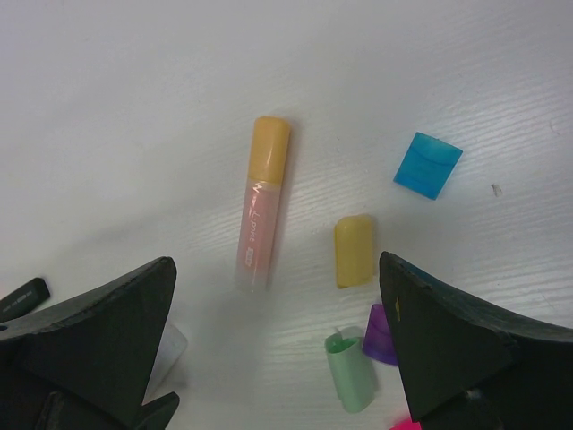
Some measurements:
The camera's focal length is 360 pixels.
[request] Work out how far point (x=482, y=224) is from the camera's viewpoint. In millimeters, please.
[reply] 194
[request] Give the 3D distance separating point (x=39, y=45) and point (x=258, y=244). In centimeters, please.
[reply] 27.8
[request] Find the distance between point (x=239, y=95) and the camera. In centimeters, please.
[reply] 24.3
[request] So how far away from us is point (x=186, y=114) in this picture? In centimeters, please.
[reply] 26.1
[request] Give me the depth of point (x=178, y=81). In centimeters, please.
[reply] 26.1
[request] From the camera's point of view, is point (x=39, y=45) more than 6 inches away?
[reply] Yes
